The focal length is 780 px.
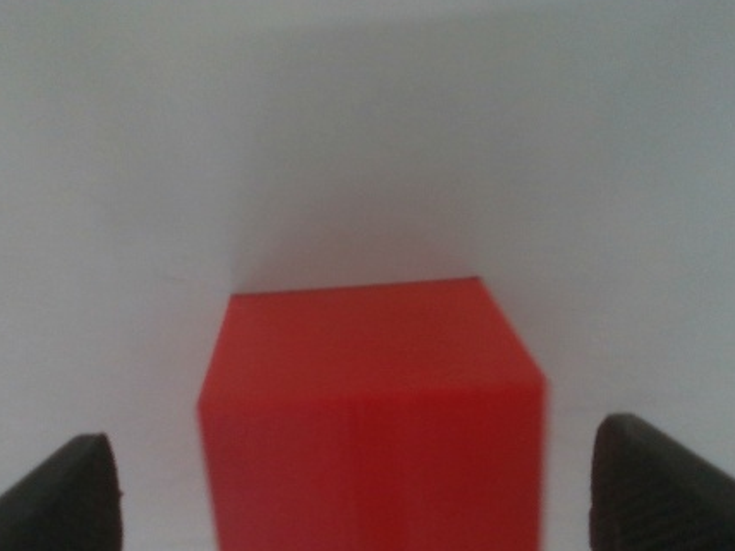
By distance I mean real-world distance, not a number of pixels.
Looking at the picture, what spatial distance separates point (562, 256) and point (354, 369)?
60mm

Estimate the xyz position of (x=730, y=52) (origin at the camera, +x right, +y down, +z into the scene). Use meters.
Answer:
(0.068, -0.042, 0.150)

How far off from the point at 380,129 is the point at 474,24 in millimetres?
26

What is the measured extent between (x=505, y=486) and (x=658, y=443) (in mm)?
29

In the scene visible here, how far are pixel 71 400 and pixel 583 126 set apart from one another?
119mm

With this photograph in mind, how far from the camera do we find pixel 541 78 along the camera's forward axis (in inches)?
5.90

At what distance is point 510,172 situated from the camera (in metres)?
0.155

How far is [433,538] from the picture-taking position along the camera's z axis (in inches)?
4.83

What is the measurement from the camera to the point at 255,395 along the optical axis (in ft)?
0.383

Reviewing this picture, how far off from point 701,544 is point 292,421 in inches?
2.22

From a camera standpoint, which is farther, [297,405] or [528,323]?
[528,323]

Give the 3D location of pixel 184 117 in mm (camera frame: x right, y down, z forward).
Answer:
(-35, -30, 147)

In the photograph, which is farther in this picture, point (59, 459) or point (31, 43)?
point (31, 43)

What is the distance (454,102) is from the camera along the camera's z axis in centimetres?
15.0

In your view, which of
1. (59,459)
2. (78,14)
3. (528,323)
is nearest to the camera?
(59,459)

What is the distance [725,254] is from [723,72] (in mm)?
37

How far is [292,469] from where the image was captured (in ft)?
0.386

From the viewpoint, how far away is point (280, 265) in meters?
0.157

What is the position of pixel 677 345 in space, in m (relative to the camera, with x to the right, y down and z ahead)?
(0.066, 0.015, 0.169)

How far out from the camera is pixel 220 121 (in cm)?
14.7

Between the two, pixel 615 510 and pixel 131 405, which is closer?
pixel 615 510

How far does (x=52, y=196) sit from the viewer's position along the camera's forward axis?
0.150 metres

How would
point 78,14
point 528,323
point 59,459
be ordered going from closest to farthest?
point 59,459 → point 78,14 → point 528,323
